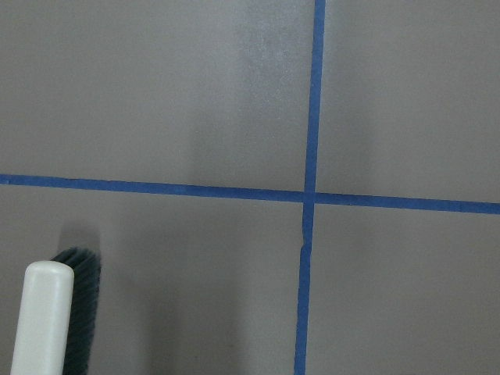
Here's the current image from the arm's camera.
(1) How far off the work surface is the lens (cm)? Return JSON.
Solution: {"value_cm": 33.4}
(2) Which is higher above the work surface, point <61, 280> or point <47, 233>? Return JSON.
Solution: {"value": "point <61, 280>"}
